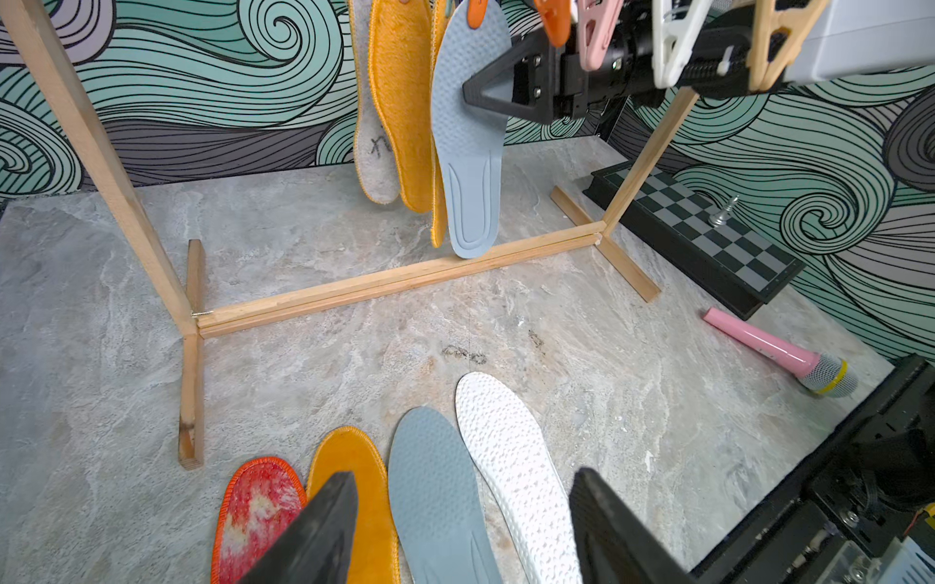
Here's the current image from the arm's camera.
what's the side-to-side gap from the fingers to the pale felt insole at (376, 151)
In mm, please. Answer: For the pale felt insole at (376, 151): 101 mm to the left.
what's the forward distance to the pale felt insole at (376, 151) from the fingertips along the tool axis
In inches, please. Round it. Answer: Roughly 14 in.
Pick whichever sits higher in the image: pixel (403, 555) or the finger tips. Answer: The finger tips are higher in the image.
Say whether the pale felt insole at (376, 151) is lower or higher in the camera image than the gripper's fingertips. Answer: In the camera image, the pale felt insole at (376, 151) appears higher than the gripper's fingertips.
